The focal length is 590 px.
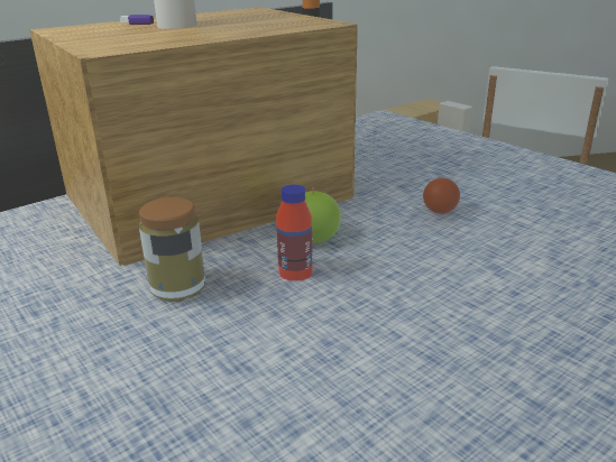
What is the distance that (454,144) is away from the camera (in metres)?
1.237

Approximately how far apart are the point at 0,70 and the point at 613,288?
107.3cm

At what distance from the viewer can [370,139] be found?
127.3cm

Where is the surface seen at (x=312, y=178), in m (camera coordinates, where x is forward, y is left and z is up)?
(0.934, -0.007, 0.083)

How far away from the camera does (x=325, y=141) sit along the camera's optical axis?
92.1 centimetres

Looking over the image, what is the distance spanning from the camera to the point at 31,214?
961 mm

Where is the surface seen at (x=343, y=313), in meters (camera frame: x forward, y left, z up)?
(0.699, -0.043, -0.098)

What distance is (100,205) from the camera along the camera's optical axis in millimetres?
807

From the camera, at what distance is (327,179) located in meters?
0.952

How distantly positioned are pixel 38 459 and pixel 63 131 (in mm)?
539

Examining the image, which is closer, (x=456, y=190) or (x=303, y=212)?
(x=303, y=212)

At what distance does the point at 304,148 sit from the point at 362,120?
532 millimetres

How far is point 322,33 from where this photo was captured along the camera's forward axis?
84.5 centimetres

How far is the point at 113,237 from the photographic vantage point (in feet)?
2.583

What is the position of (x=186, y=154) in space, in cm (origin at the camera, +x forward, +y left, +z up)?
(79.7, 16.4, 10.4)

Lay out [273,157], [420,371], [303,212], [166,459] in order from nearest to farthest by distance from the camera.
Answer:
[166,459]
[420,371]
[303,212]
[273,157]

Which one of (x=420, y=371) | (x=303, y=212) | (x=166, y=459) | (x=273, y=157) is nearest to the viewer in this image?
(x=166, y=459)

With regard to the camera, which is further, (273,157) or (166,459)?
(273,157)

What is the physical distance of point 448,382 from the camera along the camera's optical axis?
58.9 cm

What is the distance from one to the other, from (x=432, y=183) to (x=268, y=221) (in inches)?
10.27

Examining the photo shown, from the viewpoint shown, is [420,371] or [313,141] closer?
[420,371]

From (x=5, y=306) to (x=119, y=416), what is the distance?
0.891 feet

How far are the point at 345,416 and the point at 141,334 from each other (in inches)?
10.19
